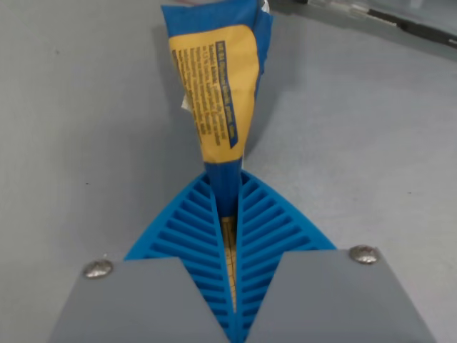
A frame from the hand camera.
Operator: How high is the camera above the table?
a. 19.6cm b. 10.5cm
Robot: a. 19.6cm
